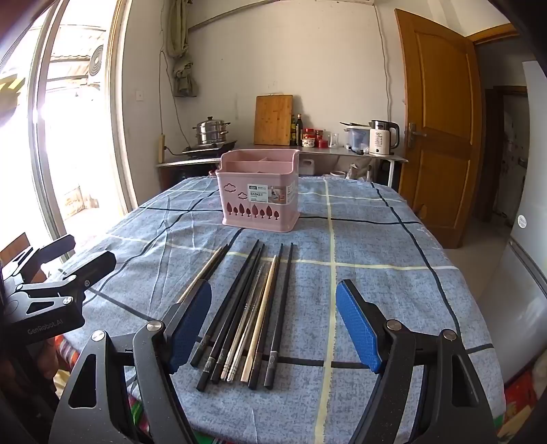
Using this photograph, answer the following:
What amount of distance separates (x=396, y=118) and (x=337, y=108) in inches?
20.31

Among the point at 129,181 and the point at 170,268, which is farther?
the point at 129,181

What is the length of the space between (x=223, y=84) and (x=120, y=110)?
3.042 feet

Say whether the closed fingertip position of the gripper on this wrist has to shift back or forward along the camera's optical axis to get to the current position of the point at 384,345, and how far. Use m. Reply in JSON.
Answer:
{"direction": "back", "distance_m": 0.066}

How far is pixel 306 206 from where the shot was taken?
1.580ft

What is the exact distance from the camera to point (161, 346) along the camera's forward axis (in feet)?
0.206

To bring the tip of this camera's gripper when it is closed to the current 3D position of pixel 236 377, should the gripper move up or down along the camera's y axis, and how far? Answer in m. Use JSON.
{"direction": "down", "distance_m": 0.097}

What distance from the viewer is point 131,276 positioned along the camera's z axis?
0.272m

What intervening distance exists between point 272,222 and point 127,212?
1.450 m

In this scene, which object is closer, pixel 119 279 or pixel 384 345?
pixel 384 345

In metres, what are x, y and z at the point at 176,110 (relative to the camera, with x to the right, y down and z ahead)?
(-0.844, -1.056, 1.507)

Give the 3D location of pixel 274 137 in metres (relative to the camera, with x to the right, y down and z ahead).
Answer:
(0.022, -0.746, 1.590)

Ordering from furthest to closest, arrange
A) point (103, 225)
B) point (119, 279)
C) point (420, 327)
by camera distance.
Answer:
1. point (103, 225)
2. point (119, 279)
3. point (420, 327)

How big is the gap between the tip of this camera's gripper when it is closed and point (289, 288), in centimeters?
13.6

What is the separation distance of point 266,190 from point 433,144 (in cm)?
146.9

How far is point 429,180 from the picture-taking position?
3.966 feet

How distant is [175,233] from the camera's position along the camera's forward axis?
15.22 inches

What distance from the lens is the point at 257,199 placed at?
0.376m

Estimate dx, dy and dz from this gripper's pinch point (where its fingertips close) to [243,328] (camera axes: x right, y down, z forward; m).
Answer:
(-0.031, 0.068, 0.074)

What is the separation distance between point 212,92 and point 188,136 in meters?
0.475

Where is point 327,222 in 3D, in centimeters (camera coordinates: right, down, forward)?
(11.0, -1.3, 40.9)

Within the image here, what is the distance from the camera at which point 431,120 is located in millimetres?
1007

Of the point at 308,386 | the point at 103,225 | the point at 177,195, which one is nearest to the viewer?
the point at 308,386

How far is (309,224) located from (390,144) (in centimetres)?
111.9

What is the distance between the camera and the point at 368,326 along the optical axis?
0.239 ft

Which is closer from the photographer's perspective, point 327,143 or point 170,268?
point 170,268

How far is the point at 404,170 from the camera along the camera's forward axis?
123.7 centimetres
